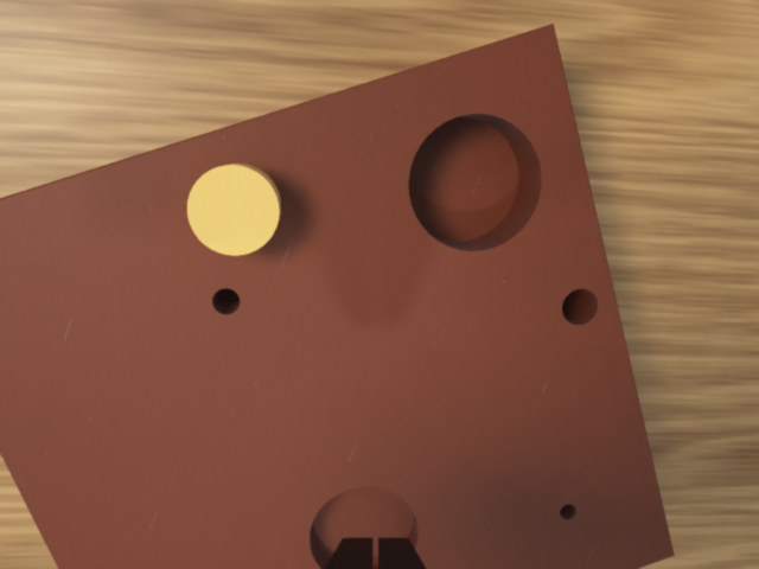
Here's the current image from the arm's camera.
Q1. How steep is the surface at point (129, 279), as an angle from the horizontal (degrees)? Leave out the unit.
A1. 0

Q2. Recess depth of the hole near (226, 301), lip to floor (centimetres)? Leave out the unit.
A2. 1.4

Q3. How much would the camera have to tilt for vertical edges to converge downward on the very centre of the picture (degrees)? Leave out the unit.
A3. 14

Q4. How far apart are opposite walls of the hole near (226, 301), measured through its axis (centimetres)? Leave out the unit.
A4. 0.8

